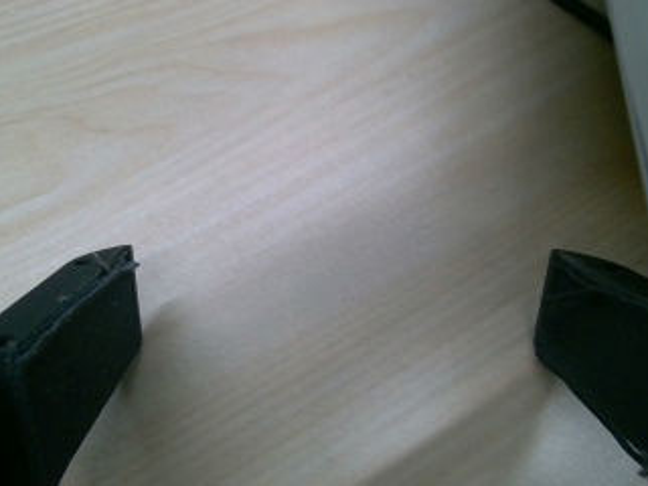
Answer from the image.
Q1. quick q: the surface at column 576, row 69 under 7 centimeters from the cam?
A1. No

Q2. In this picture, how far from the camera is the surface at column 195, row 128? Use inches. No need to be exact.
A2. That's 5 inches.

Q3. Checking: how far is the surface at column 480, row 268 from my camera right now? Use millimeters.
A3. It's 112 millimeters away.

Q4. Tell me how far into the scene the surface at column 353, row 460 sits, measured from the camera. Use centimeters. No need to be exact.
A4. Somewhere near 9 centimeters.

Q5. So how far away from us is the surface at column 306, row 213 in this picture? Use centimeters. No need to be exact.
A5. It's roughly 12 centimeters from the lens.

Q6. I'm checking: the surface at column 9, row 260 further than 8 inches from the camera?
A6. No

